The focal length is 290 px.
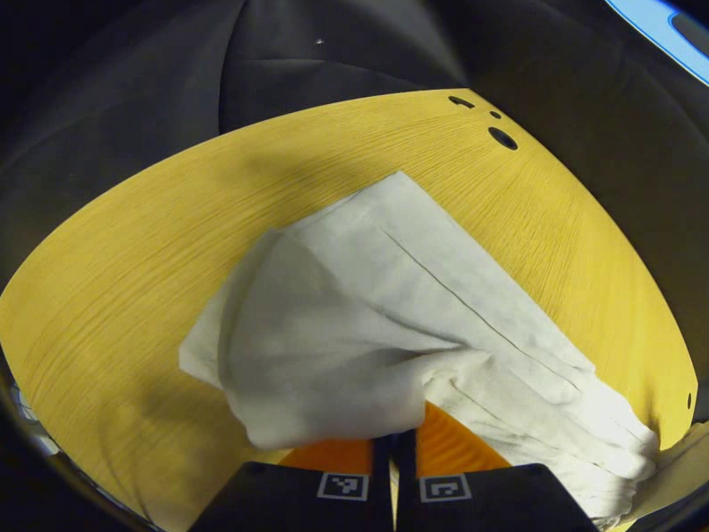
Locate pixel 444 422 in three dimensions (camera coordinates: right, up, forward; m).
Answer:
(0.035, -0.075, 0.099)

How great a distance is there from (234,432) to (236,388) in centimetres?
2.8

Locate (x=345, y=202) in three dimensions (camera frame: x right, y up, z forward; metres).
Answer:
(-0.007, 0.048, 0.188)

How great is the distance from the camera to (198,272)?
142mm

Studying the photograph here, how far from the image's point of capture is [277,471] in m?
0.063

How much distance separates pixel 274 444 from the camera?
0.107 meters

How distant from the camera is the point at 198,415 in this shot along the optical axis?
0.370ft

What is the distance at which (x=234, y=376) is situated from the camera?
12.5cm

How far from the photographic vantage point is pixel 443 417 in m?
0.103

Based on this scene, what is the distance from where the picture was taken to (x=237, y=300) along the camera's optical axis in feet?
0.470

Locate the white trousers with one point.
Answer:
(383, 323)

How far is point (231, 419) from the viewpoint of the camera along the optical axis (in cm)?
11.7

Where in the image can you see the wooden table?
(121, 269)

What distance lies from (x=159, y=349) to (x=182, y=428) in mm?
49
